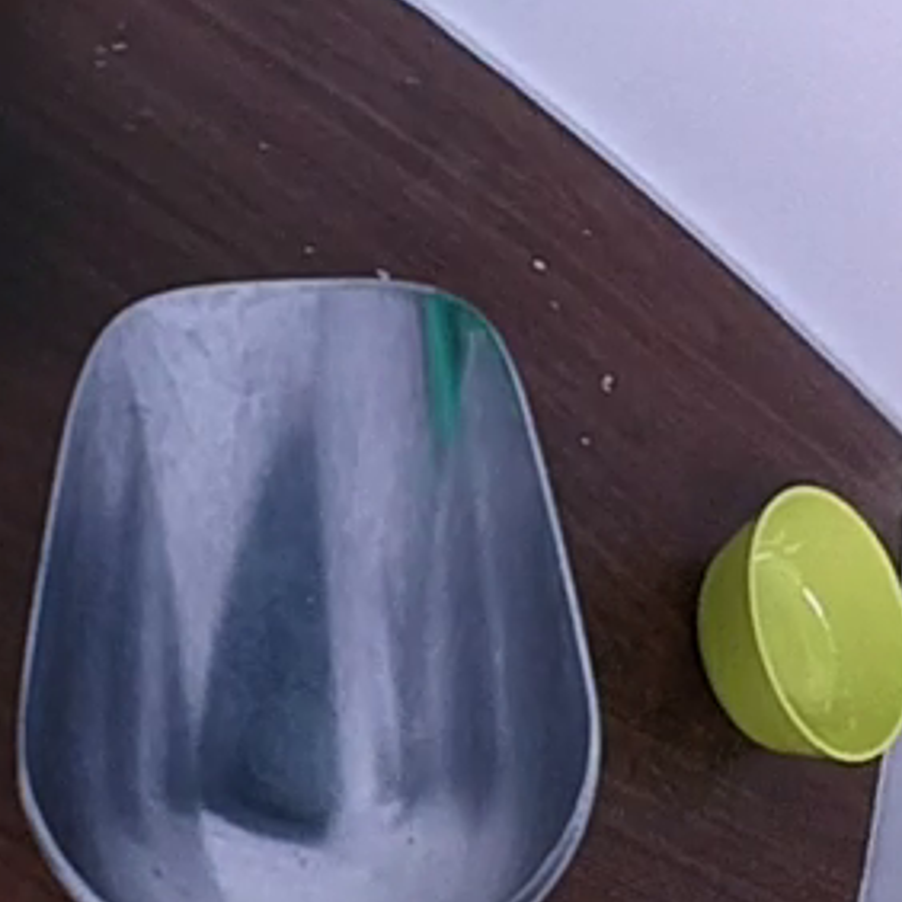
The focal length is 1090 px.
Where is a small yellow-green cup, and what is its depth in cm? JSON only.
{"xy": [804, 625], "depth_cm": 43.3}
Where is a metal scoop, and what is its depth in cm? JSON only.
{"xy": [315, 746], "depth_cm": 11.5}
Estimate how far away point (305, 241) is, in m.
0.401
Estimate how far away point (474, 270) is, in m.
0.438
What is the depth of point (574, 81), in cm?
50.9
